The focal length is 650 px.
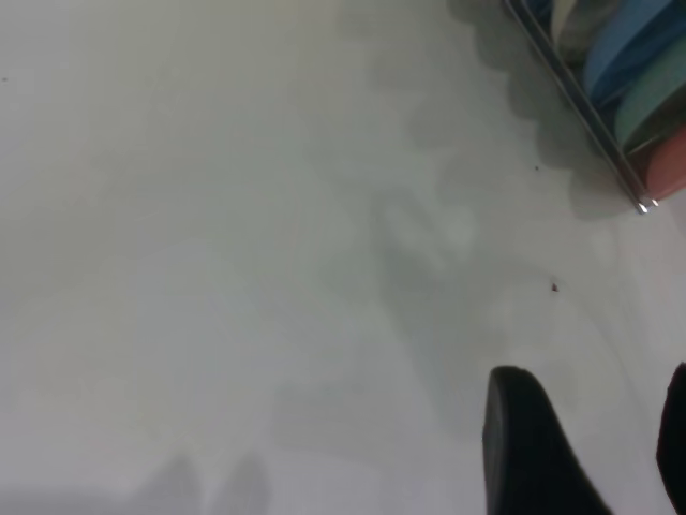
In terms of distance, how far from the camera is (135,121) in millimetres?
304

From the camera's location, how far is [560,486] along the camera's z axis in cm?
8.5

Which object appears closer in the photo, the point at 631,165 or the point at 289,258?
the point at 289,258

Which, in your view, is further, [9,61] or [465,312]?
[465,312]

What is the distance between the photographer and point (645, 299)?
40.8 centimetres

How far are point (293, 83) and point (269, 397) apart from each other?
0.550 feet

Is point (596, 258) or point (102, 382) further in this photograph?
point (596, 258)

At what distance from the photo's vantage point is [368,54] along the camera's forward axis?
38.0cm

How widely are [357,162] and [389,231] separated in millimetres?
41

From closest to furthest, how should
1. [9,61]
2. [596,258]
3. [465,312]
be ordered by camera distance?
1. [9,61]
2. [465,312]
3. [596,258]

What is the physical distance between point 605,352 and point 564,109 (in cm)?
16.3

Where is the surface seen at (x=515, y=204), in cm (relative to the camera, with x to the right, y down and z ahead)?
(9.7, -3.6, 38.8)

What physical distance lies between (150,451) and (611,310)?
27.2cm

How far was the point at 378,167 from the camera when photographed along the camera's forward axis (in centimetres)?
35.5

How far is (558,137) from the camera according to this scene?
0.425m

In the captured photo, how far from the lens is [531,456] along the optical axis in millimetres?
93

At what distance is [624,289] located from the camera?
0.403 m

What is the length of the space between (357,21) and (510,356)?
210 mm

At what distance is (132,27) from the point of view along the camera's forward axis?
32.1 cm

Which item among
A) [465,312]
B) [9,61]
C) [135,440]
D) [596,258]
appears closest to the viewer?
[135,440]

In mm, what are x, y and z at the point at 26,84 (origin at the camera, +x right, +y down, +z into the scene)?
(-141, -79, 289)

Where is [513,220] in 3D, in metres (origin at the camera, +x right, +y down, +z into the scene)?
(0.095, -0.026, 0.384)

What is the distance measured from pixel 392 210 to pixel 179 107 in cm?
11.9
